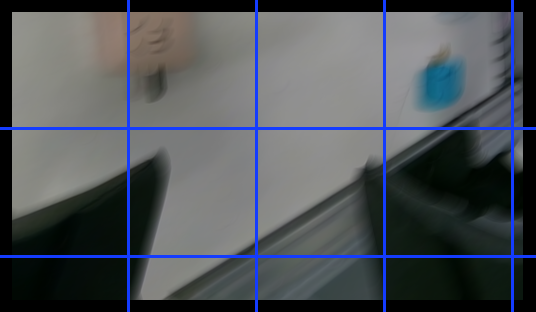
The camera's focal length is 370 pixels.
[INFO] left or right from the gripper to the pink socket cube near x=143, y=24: left
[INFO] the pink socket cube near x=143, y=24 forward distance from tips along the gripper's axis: 114 millimeters
